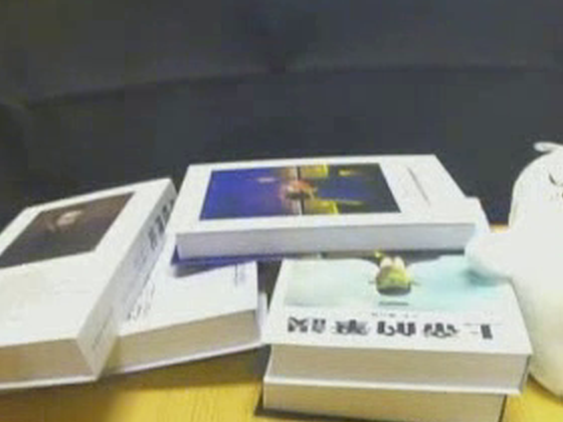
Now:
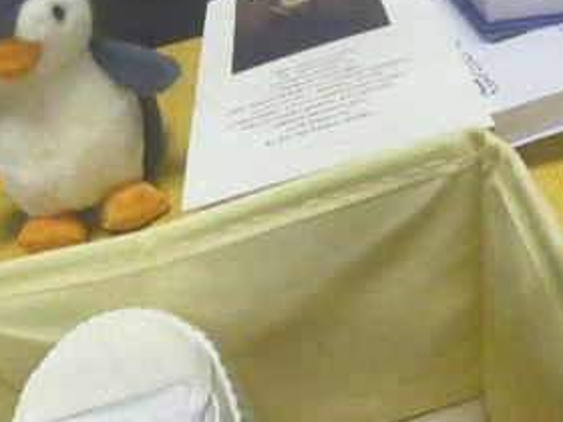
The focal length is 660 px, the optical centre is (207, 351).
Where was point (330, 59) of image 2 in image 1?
[36, 273]
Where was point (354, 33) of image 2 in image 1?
[69, 254]
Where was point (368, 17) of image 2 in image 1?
[89, 243]
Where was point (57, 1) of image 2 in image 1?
out of view
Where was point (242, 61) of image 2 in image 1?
out of view
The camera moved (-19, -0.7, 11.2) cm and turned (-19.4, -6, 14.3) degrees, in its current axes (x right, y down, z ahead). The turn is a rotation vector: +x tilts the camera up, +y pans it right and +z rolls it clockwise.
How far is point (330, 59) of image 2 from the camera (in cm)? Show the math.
Same point in image 1: (36, 273)
Lens distortion: too large to triangulate
Estimated depth ≈ 34.8 cm
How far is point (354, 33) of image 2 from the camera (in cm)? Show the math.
Same point in image 1: (69, 254)
Lens distortion: too large to triangulate
Estimated depth ≈ 35.4 cm
